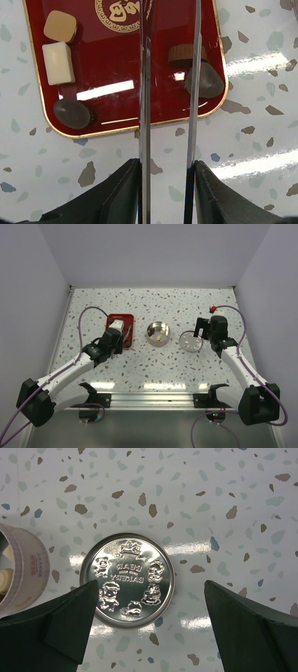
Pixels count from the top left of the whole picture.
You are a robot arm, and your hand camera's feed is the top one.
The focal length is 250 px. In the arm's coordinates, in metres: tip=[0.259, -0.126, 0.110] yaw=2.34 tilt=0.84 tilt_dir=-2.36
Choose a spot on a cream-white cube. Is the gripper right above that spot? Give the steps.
Cream-white cube: at (57, 62)
Spot straight below the gripper: (172, 147)
Error right in the picture ≈ -0.102 m
Error up in the picture ≈ 0.078 m
Picture right, in the arm's axes = (cos(yaw), sin(yaw)) = (cos(2.34), sin(2.34)) = (-0.696, 0.718)
Picture up, in the arm's axes = (-sin(yaw), cos(yaw)) = (-0.718, -0.696)
Move = error right · picture right + error up · picture up = -0.102 · (-0.696, 0.718) + 0.078 · (-0.718, -0.696) = (0.015, -0.128) m
Target = tip + move = (0.259, -0.126) + (0.015, -0.128) = (0.274, -0.254) m
Length of the move = √(0.015² + (-0.128)²) = 0.129 m
Lined up (within 0.02 m)? 0.129 ≥ 0.02, so no
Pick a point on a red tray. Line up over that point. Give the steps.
Red tray: at (99, 50)
Spot straight below the gripper: (172, 147)
Error right in the picture ≈ -0.069 m
Error up in the picture ≈ 0.094 m
Picture right, in the arm's axes = (cos(yaw), sin(yaw)) = (cos(2.34), sin(2.34)) = (-0.696, 0.718)
Picture up, in the arm's axes = (-sin(yaw), cos(yaw)) = (-0.718, -0.696)
Move = error right · picture right + error up · picture up = -0.069 · (-0.696, 0.718) + 0.094 · (-0.718, -0.696) = (-0.019, -0.115) m
Target = tip + move = (0.259, -0.126) + (-0.019, -0.115) = (0.240, -0.241) m
Length of the move = √((-0.019)² + (-0.115)²) = 0.117 m
Already lined up (within 0.02 m)? 0.117 ≥ 0.02, so no
